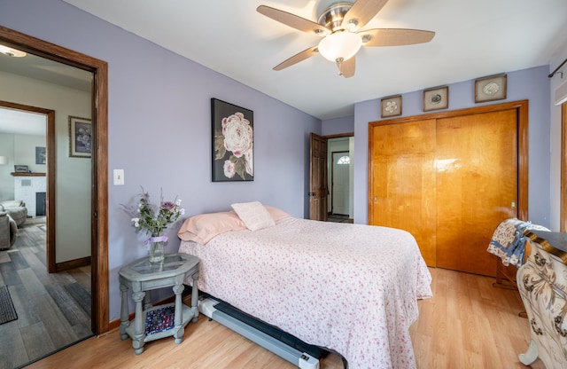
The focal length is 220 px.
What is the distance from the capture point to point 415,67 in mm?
2512

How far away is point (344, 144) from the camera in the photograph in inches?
278

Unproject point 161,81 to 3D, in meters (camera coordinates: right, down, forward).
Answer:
(-1.16, -0.99, 2.12)

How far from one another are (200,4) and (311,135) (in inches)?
109

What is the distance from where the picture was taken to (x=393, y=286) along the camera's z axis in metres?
1.28

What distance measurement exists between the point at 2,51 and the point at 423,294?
4433mm

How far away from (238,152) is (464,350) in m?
2.76

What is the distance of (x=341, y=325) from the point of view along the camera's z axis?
1.26 meters

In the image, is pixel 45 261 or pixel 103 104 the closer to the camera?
pixel 103 104

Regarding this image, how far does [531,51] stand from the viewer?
2180 mm

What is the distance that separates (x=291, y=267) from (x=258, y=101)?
247 centimetres

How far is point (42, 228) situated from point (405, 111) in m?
7.86

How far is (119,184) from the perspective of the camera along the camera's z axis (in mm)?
1843

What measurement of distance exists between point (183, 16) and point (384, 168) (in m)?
3.11

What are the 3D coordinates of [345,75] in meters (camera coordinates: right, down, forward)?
(0.57, -1.00, 2.04)

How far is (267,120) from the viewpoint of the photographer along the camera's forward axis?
3373mm

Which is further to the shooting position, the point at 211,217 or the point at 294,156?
the point at 294,156

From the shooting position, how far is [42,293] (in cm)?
232

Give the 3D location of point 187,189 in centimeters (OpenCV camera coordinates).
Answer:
(-102, 5, 234)

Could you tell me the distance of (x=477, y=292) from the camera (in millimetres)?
2422

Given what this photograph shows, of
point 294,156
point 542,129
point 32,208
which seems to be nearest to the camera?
point 542,129

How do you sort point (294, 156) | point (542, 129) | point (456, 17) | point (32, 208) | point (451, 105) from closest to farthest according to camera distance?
point (456, 17), point (542, 129), point (451, 105), point (294, 156), point (32, 208)

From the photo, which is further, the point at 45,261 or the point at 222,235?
the point at 45,261
